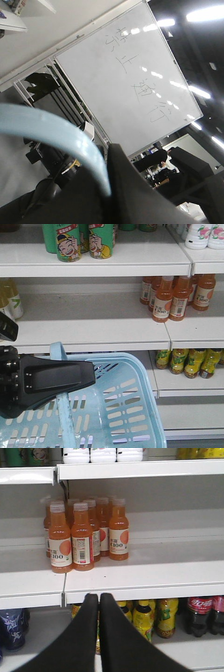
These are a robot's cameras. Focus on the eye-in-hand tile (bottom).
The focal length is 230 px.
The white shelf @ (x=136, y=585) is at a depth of 608 mm.
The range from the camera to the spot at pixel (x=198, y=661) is 764 mm.
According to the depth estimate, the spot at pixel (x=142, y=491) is 850 mm from the camera.
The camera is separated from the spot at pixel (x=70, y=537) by 663 mm.
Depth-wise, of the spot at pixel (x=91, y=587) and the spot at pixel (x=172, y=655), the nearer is the spot at pixel (x=91, y=587).
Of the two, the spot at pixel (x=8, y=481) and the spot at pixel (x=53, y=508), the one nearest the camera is the spot at pixel (x=8, y=481).
